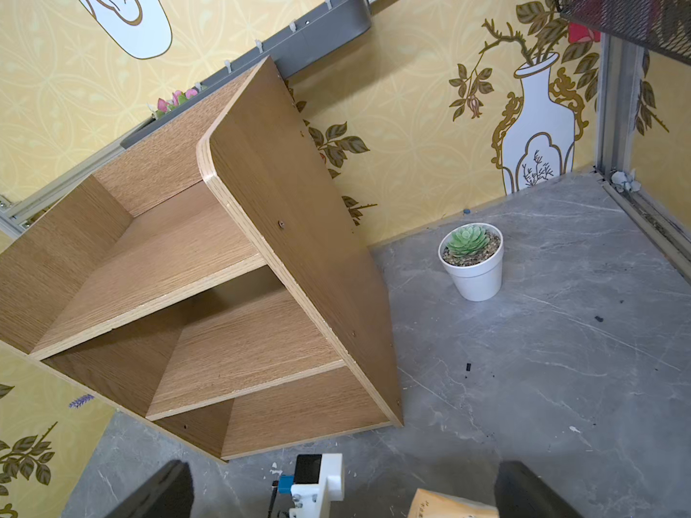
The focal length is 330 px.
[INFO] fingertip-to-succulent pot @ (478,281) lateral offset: 20.4 centimeters to the right
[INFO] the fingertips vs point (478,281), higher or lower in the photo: lower
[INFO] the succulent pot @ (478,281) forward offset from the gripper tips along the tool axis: 37.8 centimeters
